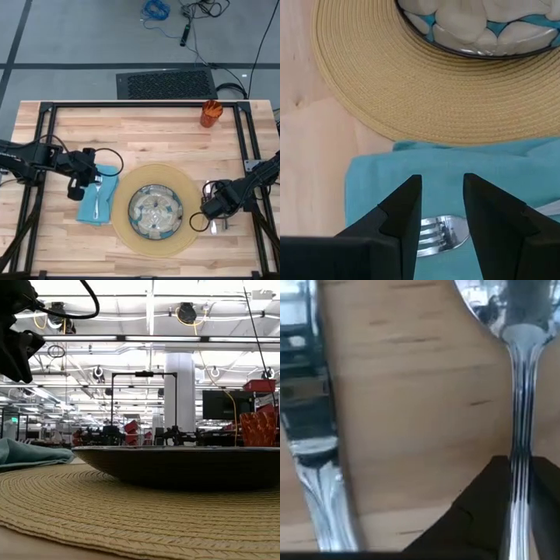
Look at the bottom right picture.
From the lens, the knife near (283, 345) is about 94 millimeters away.
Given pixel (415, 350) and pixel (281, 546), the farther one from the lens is pixel (281, 546).
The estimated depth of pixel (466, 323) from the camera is 96 millimeters.
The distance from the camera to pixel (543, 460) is 96 millimeters.
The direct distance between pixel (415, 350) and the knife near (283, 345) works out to 32 millimeters.
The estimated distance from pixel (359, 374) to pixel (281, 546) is 62 millimeters.
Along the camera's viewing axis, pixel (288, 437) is 104 millimeters out.
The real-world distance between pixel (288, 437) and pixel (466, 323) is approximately 55 millimeters.
